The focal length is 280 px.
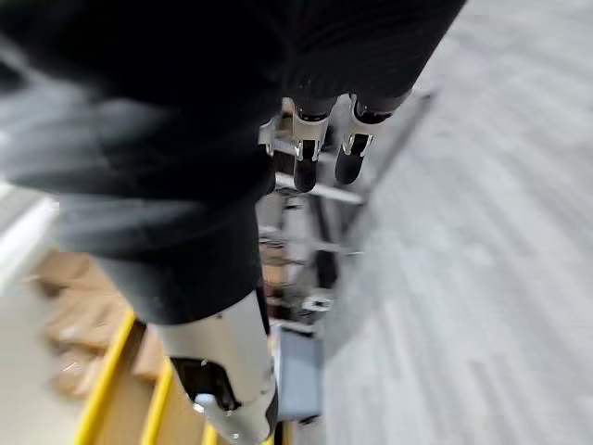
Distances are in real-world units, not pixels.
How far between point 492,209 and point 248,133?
3.195ft

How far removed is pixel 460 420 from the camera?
0.80m

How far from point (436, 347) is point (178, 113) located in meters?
1.09

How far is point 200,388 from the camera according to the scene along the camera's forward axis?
0.08 metres

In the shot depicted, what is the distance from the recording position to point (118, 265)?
0.06 metres

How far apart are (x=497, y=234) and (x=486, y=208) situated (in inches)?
3.50

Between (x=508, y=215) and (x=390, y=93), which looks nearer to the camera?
(x=390, y=93)

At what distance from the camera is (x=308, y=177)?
7.26 inches

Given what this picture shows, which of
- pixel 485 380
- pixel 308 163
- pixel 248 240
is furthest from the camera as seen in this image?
pixel 485 380

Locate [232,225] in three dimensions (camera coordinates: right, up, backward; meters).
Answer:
(-0.012, 0.002, -0.061)

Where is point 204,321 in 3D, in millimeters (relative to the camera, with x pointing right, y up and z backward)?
(-21, -21, -68)

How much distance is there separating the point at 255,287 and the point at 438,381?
3.474 feet

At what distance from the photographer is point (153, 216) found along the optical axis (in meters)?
0.05

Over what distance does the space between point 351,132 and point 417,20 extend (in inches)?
3.15

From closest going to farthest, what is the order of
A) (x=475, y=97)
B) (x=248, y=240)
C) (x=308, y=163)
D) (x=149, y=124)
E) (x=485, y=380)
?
(x=149, y=124), (x=248, y=240), (x=308, y=163), (x=485, y=380), (x=475, y=97)

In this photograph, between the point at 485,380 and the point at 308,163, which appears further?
the point at 485,380

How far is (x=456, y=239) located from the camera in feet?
3.02

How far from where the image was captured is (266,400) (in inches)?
3.91

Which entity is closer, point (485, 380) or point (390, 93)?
point (390, 93)

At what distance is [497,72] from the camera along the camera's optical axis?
2.870 ft

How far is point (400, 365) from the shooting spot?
3.564 ft

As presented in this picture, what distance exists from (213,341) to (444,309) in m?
1.03

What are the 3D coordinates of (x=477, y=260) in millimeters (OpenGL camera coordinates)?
(560, -78, -831)
